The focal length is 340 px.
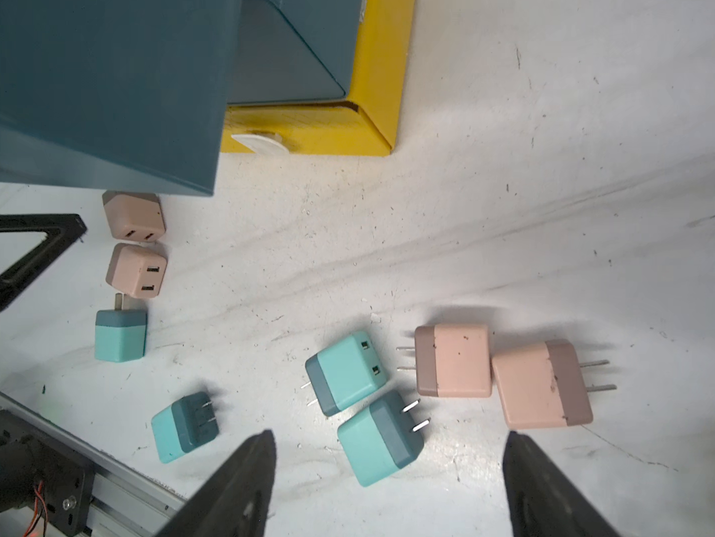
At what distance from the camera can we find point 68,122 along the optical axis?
8.4 cm

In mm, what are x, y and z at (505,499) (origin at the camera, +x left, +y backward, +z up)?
(-95, -208, -137)

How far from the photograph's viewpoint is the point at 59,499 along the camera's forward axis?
385 mm

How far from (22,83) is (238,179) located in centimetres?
25.9

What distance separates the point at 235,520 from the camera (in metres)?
0.076

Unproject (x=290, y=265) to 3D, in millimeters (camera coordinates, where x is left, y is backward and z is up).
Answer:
(55, -294, 2)

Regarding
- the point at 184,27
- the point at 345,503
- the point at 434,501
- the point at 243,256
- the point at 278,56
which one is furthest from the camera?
the point at 243,256

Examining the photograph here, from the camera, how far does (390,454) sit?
21.6 cm

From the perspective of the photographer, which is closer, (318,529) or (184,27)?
(184,27)

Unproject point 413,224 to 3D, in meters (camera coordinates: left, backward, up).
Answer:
(-0.043, -0.249, 0.031)

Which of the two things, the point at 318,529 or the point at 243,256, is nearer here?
the point at 318,529

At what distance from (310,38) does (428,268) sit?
0.491 ft

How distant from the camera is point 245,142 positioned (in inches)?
11.22

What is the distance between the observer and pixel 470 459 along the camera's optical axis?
0.719 ft

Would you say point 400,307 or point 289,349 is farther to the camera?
point 289,349

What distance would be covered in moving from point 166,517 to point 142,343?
152mm

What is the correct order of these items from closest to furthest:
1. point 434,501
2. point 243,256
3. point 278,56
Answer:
point 278,56 → point 434,501 → point 243,256

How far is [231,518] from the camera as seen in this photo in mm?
74

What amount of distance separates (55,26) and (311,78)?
0.116m

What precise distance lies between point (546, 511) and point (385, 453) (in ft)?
0.536

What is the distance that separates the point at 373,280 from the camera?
0.851 ft

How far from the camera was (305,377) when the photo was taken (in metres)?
0.279

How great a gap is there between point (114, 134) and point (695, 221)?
10.57 inches
